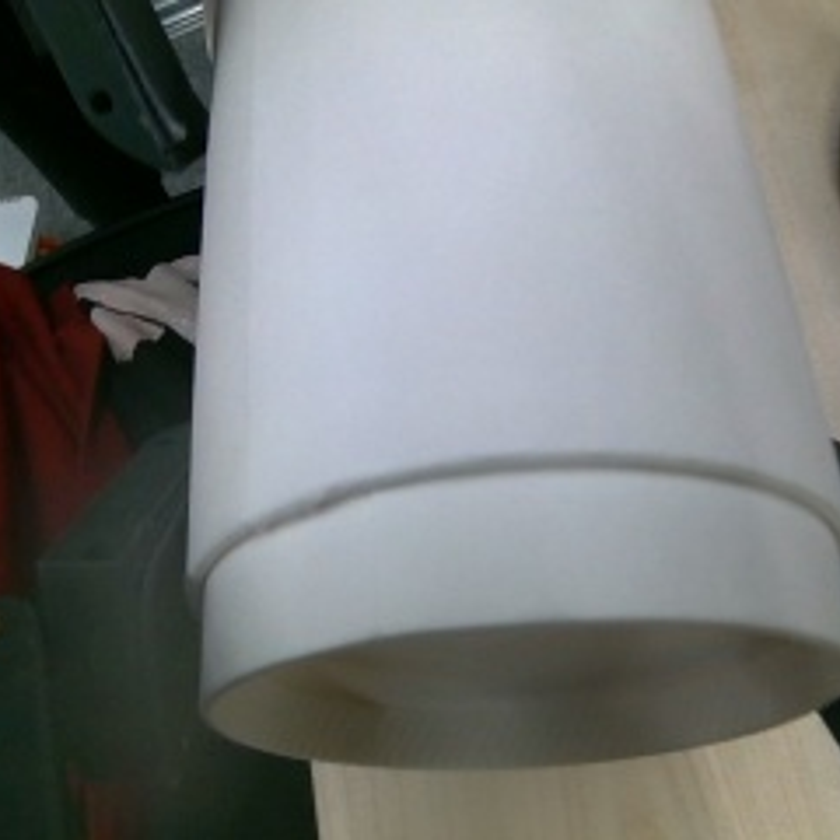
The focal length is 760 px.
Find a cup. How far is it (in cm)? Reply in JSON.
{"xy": [481, 351], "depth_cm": 5.3}
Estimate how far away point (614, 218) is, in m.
0.058
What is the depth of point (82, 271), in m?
0.418
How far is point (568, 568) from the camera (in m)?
0.048
